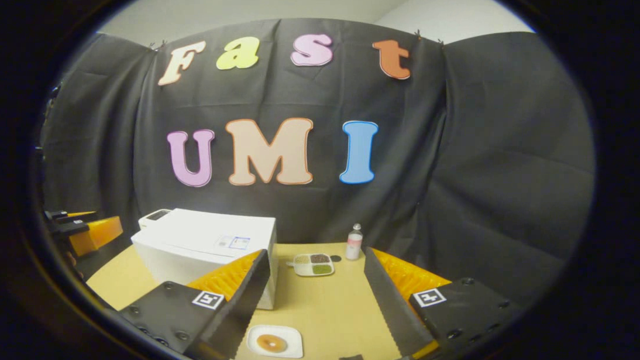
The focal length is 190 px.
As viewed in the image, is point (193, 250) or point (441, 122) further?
point (441, 122)

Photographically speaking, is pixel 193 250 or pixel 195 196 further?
pixel 195 196

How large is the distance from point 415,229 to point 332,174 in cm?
55.3

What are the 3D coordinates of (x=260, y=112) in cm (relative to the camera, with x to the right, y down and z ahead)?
(-25.0, -31.7, 70.2)

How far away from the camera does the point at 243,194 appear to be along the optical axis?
76.8cm

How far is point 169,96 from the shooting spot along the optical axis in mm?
588

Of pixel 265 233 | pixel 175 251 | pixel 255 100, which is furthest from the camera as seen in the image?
pixel 255 100

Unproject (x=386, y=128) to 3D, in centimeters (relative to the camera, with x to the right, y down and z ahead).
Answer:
(30.9, -26.5, 78.5)

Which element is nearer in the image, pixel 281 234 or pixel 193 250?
pixel 193 250

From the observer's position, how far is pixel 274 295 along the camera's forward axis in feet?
1.659

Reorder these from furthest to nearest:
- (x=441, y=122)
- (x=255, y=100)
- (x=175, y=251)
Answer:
1. (x=441, y=122)
2. (x=255, y=100)
3. (x=175, y=251)

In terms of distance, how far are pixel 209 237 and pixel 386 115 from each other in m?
0.882

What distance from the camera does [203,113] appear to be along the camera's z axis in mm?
659

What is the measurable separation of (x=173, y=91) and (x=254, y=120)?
1.640ft

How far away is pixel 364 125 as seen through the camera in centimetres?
76.5

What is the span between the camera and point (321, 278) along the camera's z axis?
0.615m

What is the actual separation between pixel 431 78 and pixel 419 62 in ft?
0.402

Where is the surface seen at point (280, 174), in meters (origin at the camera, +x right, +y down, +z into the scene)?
(-0.166, -0.027, 0.769)

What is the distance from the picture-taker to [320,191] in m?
0.810

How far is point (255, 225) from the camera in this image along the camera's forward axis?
56.2 cm

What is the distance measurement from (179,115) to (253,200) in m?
0.589

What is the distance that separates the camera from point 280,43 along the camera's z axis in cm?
63.8

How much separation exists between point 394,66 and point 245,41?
0.763 m
